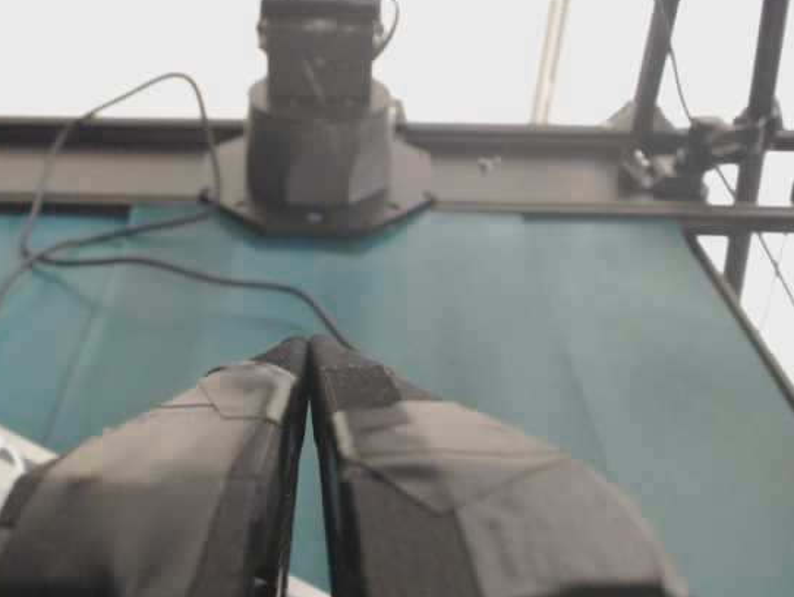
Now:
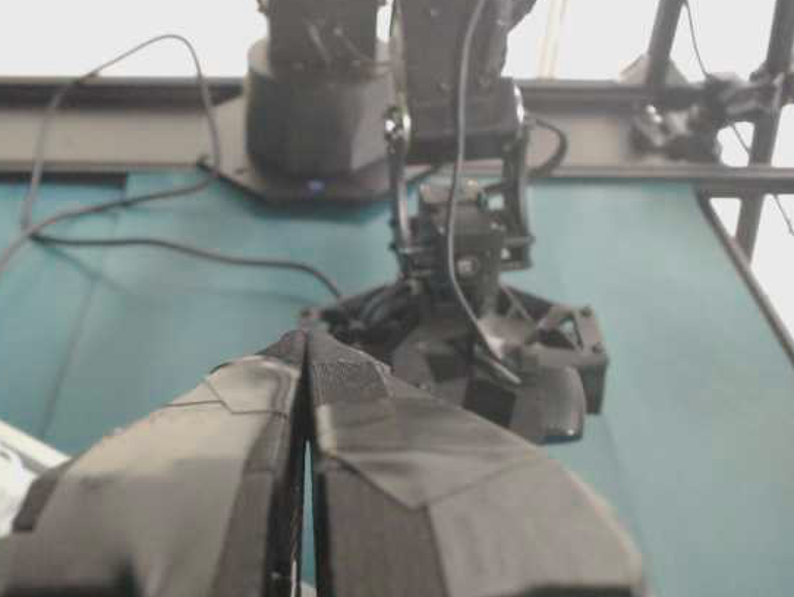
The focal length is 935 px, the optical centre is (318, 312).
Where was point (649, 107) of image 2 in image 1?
[637, 152]
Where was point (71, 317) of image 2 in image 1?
[72, 337]
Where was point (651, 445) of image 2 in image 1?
[642, 460]
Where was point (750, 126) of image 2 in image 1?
[735, 169]
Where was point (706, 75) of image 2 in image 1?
[691, 120]
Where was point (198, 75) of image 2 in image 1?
[202, 117]
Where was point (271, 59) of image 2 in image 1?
[270, 95]
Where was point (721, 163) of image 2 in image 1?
[707, 203]
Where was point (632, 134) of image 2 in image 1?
[620, 176]
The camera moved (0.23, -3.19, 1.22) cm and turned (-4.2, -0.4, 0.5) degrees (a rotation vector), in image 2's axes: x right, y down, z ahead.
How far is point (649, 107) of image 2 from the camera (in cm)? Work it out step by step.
Same point in image 1: (637, 152)
Lens distortion: small
With the camera's turn undone = (637, 152) rotated by (4.2, 0.4, -0.5) degrees = (648, 77)
Shift in y = 77 − 107 = -30 px
Pixels from centre = 77 − 312 = -235 px
Depth = (focal length × move down − pixels from centre × move ahead) / shift = (935 × (-3.19) − (-235) × 1.22) / (-30) = (-2982.65 − (-286.7)) / (-30) = -2695.95 / (-30) = 89.9 cm
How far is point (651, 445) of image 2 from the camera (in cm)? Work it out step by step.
Same point in image 1: (642, 460)
Lens distortion: small
With the camera's turn undone = (642, 460) rotated by (4.2, 0.4, -0.5) degrees = (647, 388)
Shift in y = 388 − 445 = -57 px
Pixels from centre = 388 − 312 = 76 px
Depth = (focal length × move down − pixels from centre × move ahead) / shift = (935 × (-3.19) − 76 × 1.22) / (-57) = (-2982.65 − 92.72) / (-57) = -3075.37 / (-57) = 54.0 cm
